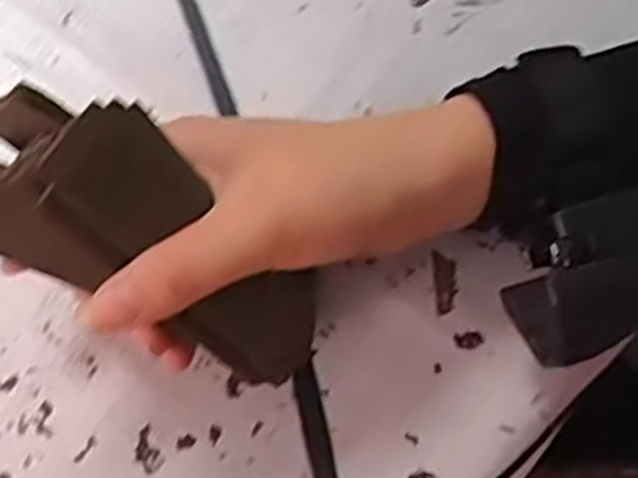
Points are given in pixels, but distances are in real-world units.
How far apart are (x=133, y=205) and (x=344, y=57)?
0.146 metres

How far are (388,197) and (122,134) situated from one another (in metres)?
0.084

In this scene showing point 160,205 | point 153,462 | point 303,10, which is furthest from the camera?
point 303,10

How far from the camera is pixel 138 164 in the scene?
0.853 ft

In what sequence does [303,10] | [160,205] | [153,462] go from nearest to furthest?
1. [160,205]
2. [153,462]
3. [303,10]

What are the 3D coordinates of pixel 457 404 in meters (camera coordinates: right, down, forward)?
(0.050, 0.060, 0.322)

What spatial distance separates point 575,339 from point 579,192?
49 millimetres

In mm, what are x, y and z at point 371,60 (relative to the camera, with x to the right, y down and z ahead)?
(22, -75, 371)

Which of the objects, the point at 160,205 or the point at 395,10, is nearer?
the point at 160,205

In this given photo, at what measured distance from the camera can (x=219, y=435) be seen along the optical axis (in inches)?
12.47

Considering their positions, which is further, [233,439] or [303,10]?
[303,10]

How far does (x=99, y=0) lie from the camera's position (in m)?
0.375

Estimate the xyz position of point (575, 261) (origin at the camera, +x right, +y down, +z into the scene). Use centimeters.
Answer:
(8.1, 0.7, 28.6)

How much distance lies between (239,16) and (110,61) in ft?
0.190

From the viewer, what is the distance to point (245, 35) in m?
0.369

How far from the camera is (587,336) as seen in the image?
0.920 ft

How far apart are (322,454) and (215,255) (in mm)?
96

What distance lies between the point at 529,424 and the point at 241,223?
5.33 inches

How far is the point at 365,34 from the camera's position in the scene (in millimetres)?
374

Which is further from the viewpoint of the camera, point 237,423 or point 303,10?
point 303,10

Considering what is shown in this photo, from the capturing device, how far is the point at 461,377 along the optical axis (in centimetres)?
32.5

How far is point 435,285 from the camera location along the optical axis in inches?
13.21

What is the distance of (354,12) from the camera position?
14.88 inches
